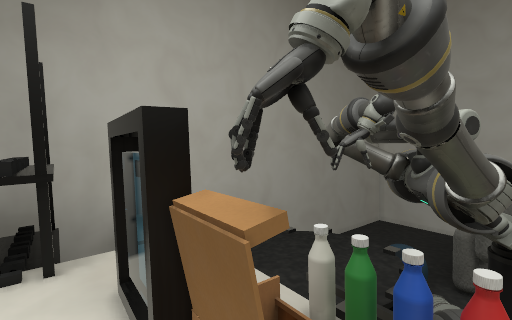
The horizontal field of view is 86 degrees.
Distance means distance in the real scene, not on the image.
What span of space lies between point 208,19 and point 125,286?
2162mm

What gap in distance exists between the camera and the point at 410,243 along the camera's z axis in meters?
3.026

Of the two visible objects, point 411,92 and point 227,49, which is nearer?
point 411,92

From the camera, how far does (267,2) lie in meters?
2.643

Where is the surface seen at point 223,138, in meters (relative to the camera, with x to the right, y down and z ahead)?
(-0.284, -0.188, 2.405)

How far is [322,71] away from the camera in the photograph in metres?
3.135

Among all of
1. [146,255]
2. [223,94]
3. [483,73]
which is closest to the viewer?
[146,255]

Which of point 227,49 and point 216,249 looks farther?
point 227,49

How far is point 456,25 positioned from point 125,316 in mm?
3968

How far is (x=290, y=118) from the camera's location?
2866 millimetres

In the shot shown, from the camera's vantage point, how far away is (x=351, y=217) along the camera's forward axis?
3.547 m

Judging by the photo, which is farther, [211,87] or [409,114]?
[211,87]

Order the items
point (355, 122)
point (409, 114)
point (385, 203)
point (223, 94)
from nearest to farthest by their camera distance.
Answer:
point (409, 114), point (355, 122), point (223, 94), point (385, 203)

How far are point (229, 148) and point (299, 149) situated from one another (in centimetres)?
87.0

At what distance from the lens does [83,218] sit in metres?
1.807

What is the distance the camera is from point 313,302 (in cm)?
62.0

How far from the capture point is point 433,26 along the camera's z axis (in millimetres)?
283

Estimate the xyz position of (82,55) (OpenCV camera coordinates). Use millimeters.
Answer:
(-1121, -675, 1776)

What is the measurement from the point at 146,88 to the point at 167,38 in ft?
1.405

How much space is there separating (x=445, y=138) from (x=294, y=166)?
247.0cm

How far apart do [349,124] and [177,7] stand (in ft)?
6.150

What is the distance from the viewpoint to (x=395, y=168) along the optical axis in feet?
3.334

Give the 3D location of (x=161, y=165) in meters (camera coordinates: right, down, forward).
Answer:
(-0.163, 0.010, 0.476)
